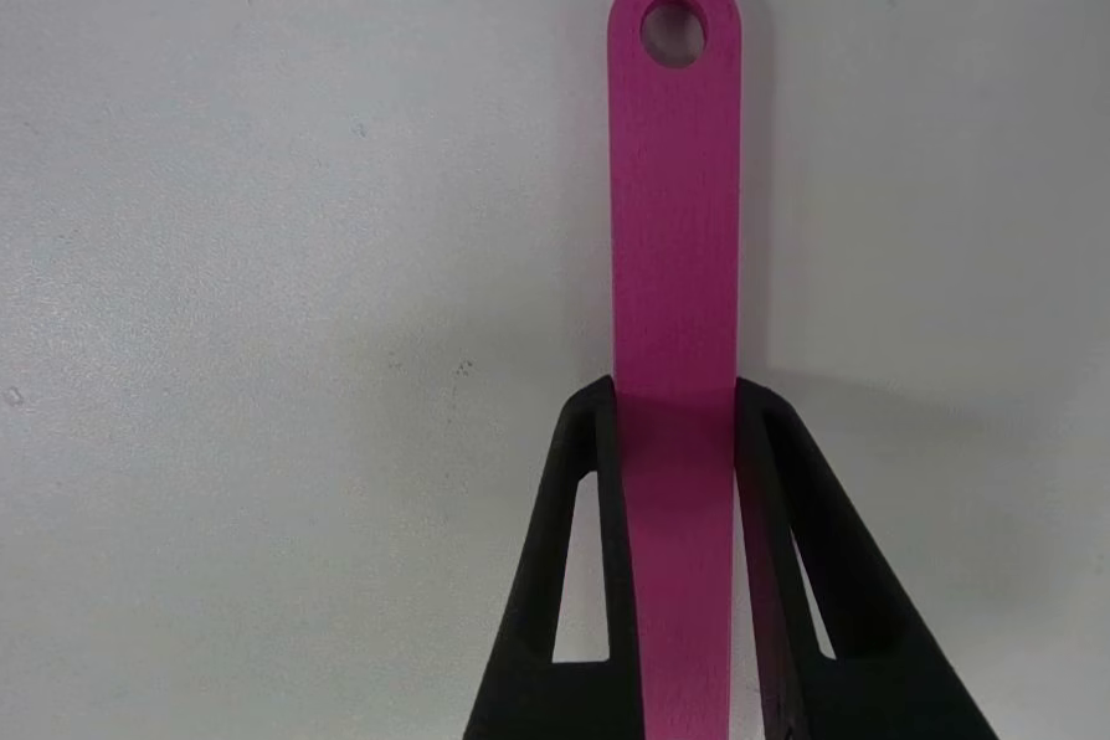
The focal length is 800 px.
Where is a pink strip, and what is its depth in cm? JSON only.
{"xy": [673, 103], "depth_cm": 10.1}
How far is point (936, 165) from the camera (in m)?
0.115
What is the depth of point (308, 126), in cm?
11.7
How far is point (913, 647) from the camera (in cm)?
8.0
